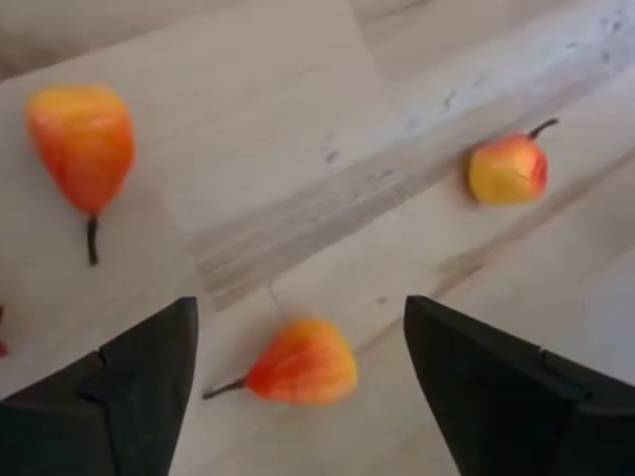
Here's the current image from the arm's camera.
[request] Which gripper side, right or left, should face away from the yellow-red pear at x=508, y=168 for a sideways push, as the camera sees it?
[reply] left
[request] Using screen coordinates where y increases downward, is the dy needed to move a cursor from the small orange pear at x=299, y=364 to the yellow-red pear at x=508, y=168 negative or positive?
[reply] negative
[request] Tapping the small orange pear at x=299, y=364 on its right side as the camera sees it: will that move the small orange pear at x=299, y=364 away from the yellow-red pear at x=508, y=168?
[reply] yes
